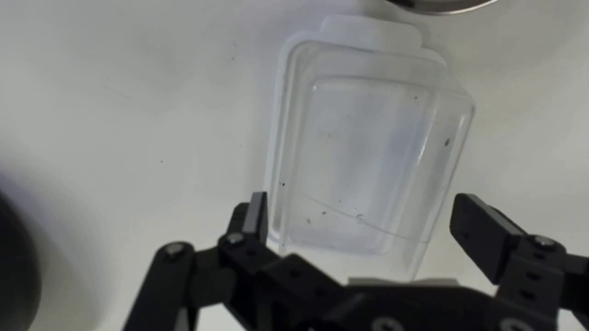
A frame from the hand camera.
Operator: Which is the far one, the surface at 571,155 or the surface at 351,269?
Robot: the surface at 351,269
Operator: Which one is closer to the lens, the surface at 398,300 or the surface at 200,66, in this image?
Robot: the surface at 398,300
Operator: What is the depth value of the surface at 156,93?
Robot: 23.3 centimeters
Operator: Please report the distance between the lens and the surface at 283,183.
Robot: 25.6 centimeters
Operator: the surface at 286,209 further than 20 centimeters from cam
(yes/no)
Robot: yes
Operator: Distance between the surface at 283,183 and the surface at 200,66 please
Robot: 10.1 centimeters
